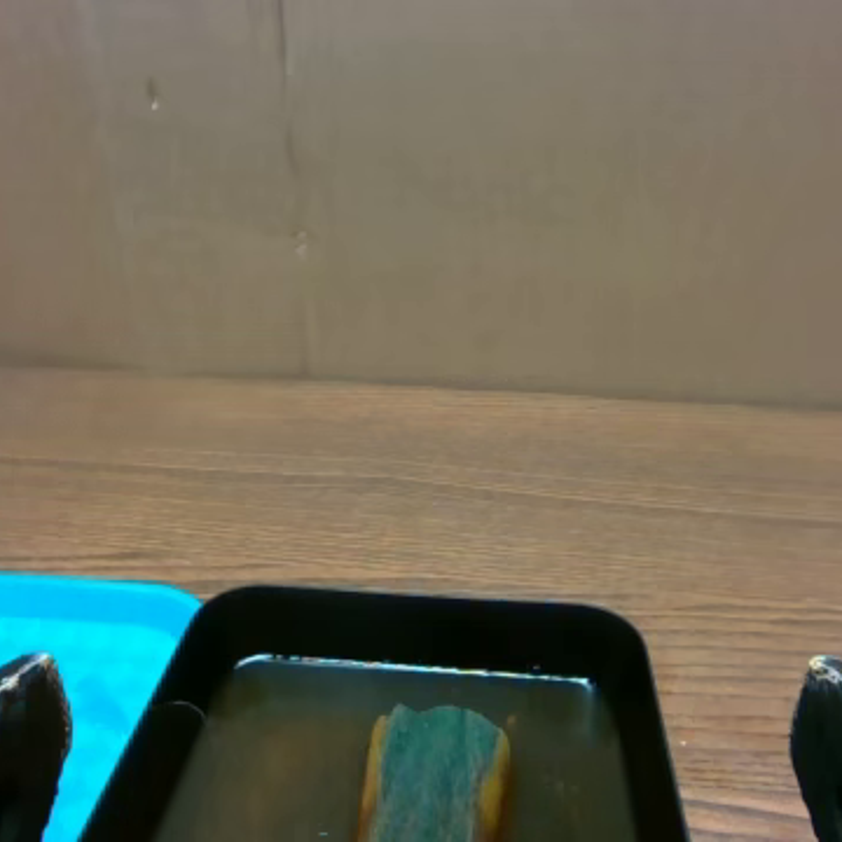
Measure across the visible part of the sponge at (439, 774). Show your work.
Real span ≈ 4.4 cm
Edges: (374, 772), (500, 777)
Span in pixels = √((500 - 374)² + (777 - 772)²) = 126 px
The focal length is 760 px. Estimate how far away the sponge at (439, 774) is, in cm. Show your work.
Distance from the camera = focal length × real span / span in pixels = 760 × 4.4 / 126 = 26.5 cm
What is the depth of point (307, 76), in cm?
54.7
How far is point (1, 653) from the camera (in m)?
0.353
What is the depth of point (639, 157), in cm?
54.9
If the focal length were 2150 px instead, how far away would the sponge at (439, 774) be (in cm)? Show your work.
Distance from the camera = focal length × real span / span in pixels = 2150 × 4.4 / 126 = 75.1 cm
